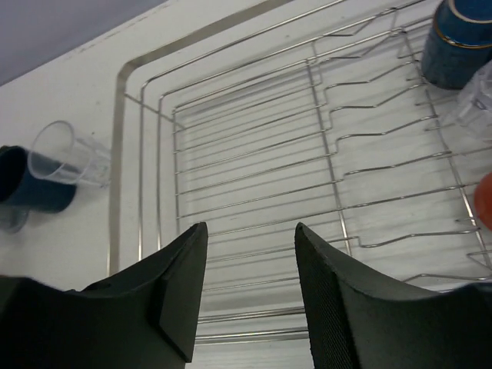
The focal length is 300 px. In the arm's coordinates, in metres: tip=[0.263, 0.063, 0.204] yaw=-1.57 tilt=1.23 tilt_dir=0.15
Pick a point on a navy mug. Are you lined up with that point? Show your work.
Navy mug: at (26, 191)
Going straight down, the gripper lands at: (320, 260)
Error right in the image ≈ -0.384 m
Error up in the image ≈ 0.098 m
Image right, in the arm's axes = (cos(yaw), sin(yaw)) = (cos(-1.57), sin(-1.57)) = (0.001, -1.000)
Image up, in the arm's axes = (-sin(yaw), cos(yaw)) = (1.000, 0.001)
Move = error right × image right + error up × image up = -0.384 × (0.001, -1.000) + 0.098 × (1.000, 0.001) = (0.098, 0.384) m
Goal = tip + move = (0.263, 0.063) + (0.098, 0.384) = (0.361, 0.447) m
Distance to move = √(0.098² + 0.384²) = 0.396 m
Lined up (within 0.02 m)? 0.396 ≥ 0.02, so no
